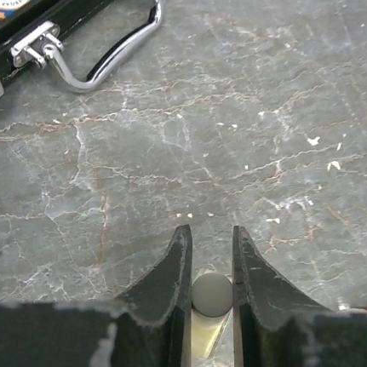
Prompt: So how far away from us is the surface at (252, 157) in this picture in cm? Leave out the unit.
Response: 26.0

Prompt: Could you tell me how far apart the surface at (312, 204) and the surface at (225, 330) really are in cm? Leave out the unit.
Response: 10.8

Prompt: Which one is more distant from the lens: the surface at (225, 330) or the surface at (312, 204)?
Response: surface at (312, 204)

